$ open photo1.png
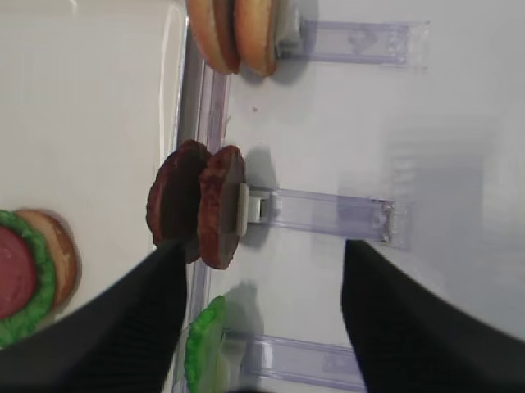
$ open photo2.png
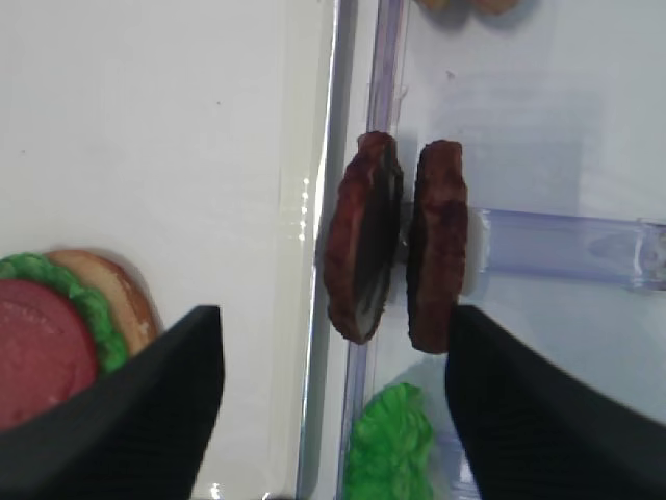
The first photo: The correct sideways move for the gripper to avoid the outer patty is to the right.
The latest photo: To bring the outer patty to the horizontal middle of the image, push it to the left.
